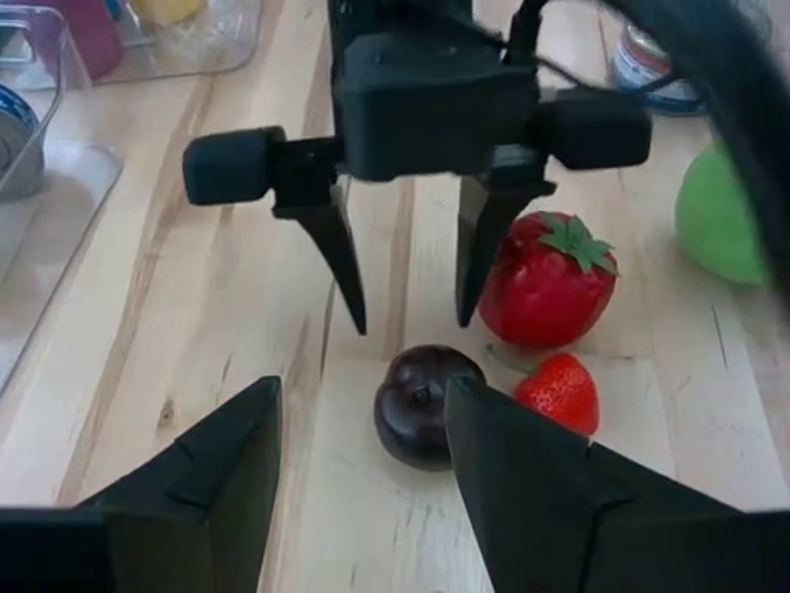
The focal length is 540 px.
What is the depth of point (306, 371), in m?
0.301
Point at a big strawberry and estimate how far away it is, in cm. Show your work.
Pixel: (553, 274)
Opposite edges: (525, 346), (577, 218)
Apparent size = √((577 - 525)² + (346 - 218)²) = 138 px
Real size ≈ 6.8 cm
Depth = focal length × real size / apparent size = 540 × 6.8 / 138 = 26.6 cm
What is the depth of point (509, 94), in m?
0.154
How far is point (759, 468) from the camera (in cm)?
24.6
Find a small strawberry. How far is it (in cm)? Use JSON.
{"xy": [557, 389], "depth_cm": 24.8}
